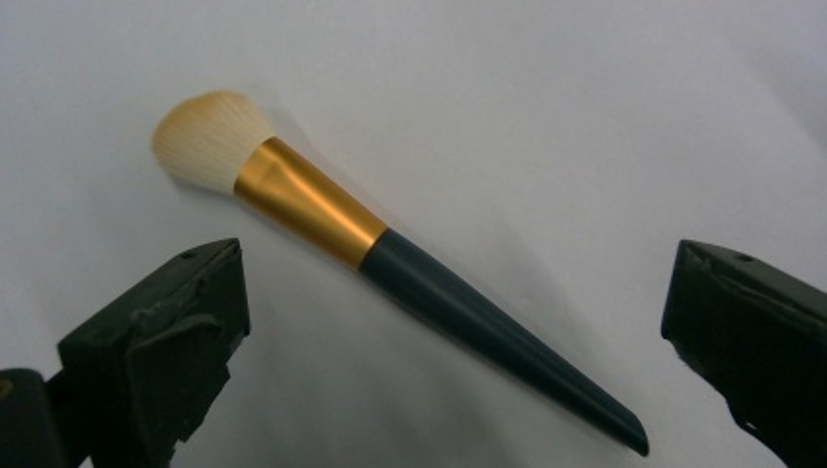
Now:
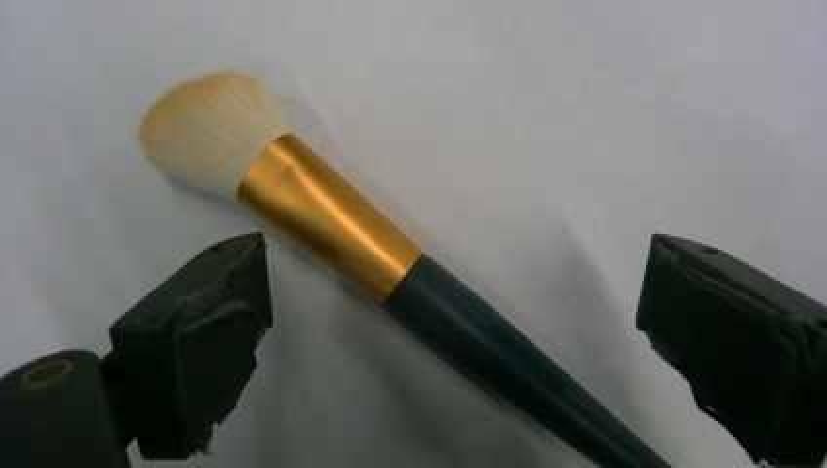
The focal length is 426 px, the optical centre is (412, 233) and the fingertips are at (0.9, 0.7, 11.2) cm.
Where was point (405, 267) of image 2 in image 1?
[373, 240]
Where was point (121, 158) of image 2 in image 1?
[134, 167]
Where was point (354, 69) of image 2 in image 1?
[326, 83]
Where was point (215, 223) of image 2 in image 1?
[212, 217]
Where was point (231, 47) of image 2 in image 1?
[223, 72]
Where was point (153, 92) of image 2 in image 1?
[160, 109]
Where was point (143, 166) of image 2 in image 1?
[153, 170]
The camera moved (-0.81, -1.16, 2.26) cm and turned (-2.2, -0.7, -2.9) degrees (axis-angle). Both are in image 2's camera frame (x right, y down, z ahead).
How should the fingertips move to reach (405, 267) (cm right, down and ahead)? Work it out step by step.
Same point in image 1: (373, 240)
Lens distortion: small
Corrected for the turn = (373, 240) rotated by (2.2, 0.7, 2.9) degrees = (378, 222)
Disparity in y = 222 - 267 = -45 px
Pixels from centre = 222 - 233 = -11 px
Depth = (focal length * move down - pixels from centre * move ahead) / disparity = (426 * (-1.16) - (-11) * 2.26) / (-45) = (-494.16 - (-24.86)) / (-45) = -469.3 / (-45) = 10.4 cm
Right of the camera = (x - centre x) * depth / focal length = (405 - 412) * 10.4 / 426 = -0.2 cm
Down from the camera = (y - centre y) * depth / focal length = (267 - 233) * 10.4 / 426 = 0.8 cm
Offset = (right, down, depth) - fingertips = (-0.2, 0.8, 10.4) - (0.9, 0.7, 11.2) = (-1.1, 0.1, -0.8) cm
Between the fingers? yes
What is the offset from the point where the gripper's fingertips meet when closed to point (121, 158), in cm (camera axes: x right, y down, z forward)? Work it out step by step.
Same point in image 1: (134, 167)
Lens distortion: small
Corrected for the turn = (134, 167) rotated by (2.2, 0.7, 2.9) degrees = (143, 137)
Disparity in x = 143 - 121 = 22 px
Pixels from centre = 143 - 412 = -269 px
Depth = (focal length * move right - pixels from centre * move ahead) / disparity = (426 * (-0.81) - (-269) * 2.26) / 22 = (-345.06 - (-607.94)) / 22 = 262.88 / 22 = 11.9 cm
Right of the camera = (x - centre x) * depth / focal length = (121 - 412) * 11.9 / 426 = -8.1 cm
Down from the camera = (y - centre y) * depth / focal length = (158 - 233) * 11.9 / 426 = -2.1 cm
Offset = (right, down, depth) - fingertips = (-8.1, -2.1, 11.9) - (0.9, 0.7, 11.2) = (-9.0, -2.8, 0.7) cm
Between the fingers? no
